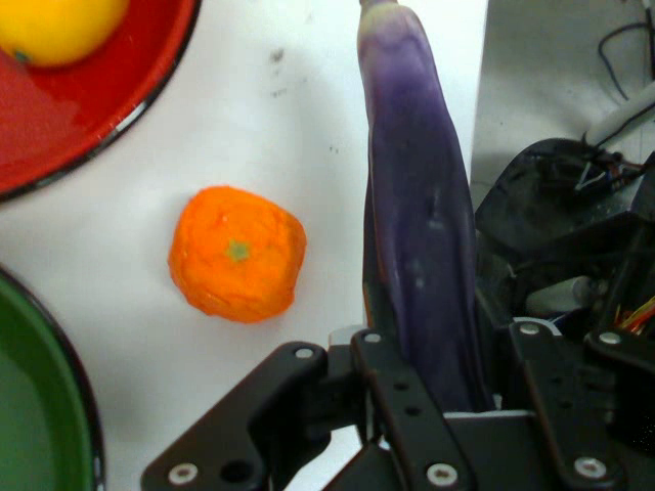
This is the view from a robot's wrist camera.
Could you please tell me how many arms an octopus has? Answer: An octopus has eight arms.
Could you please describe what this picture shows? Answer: A black robotic gripper is over a white surface with a long purple eggplant, a wrinkled orange fruit, a green dish, and a red dish holding a yellow fruit.
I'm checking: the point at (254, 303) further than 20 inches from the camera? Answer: no
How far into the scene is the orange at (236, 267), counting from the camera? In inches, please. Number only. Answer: 10.1
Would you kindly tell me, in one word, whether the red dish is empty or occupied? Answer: Occupied
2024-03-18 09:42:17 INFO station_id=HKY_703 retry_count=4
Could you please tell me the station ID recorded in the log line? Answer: The station ID is HKY_703.
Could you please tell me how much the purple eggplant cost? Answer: I'm sorry, but the price of the eggplant can't be told from the photo.
